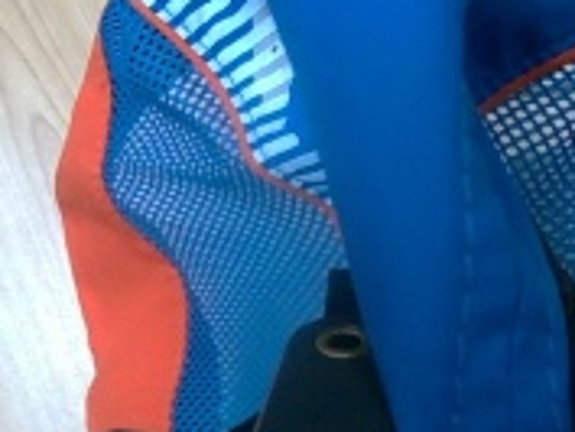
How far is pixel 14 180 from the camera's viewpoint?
0.27 m

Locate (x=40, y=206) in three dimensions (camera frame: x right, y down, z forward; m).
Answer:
(-0.088, -0.004, 0.266)

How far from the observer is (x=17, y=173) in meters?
0.27

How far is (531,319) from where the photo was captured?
7.1 cm

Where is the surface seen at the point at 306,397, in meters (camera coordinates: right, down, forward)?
(0.002, 0.018, 0.070)

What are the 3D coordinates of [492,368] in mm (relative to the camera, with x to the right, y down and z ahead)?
(21, 15, 69)

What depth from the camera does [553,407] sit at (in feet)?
0.23

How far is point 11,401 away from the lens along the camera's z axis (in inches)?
9.68

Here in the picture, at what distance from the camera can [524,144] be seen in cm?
10.9

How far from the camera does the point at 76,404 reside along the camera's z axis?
0.794ft

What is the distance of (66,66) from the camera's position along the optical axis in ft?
0.93

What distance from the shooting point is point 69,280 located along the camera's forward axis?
0.839ft
